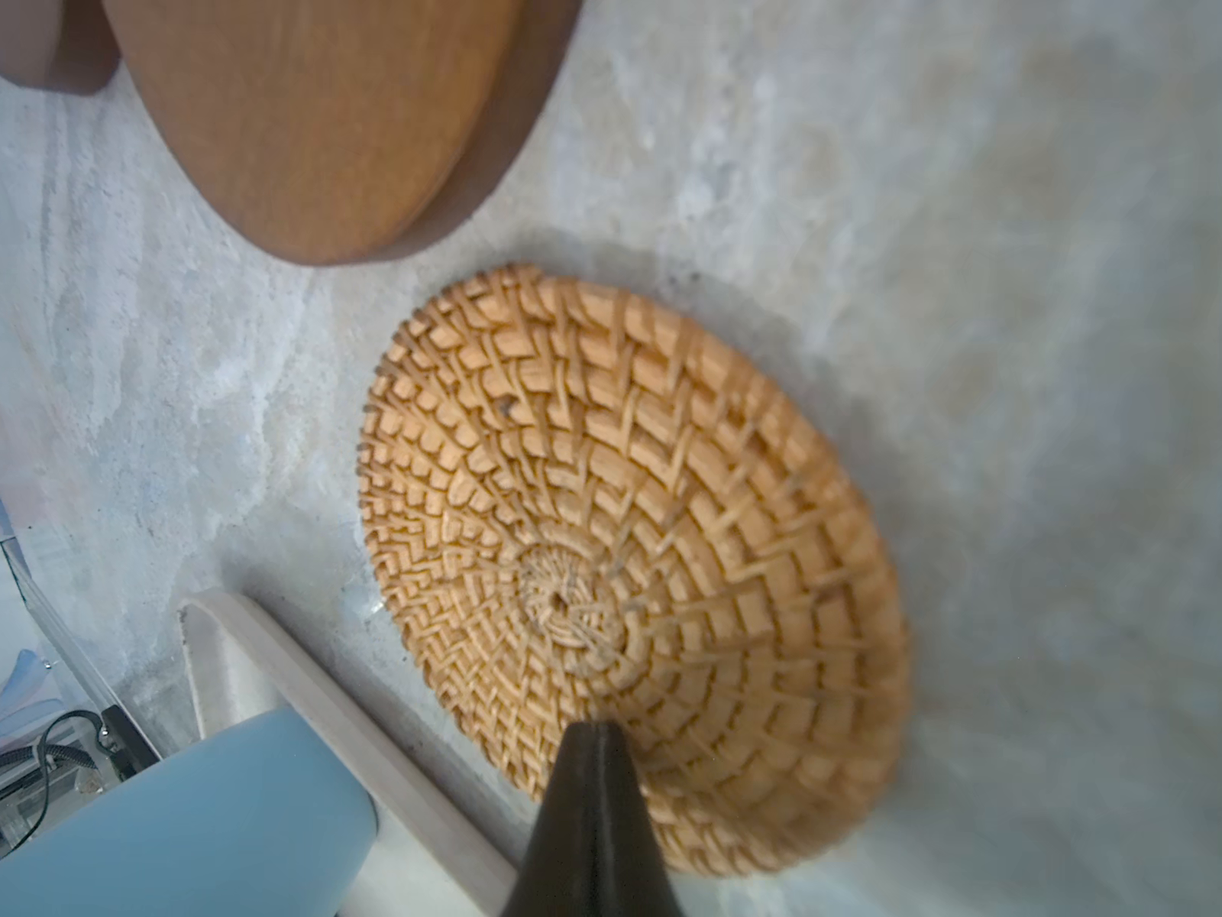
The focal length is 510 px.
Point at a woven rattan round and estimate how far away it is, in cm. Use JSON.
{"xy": [628, 552], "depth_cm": 7.8}
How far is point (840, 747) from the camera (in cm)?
6.9
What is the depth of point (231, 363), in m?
0.14
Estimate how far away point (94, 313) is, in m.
0.18
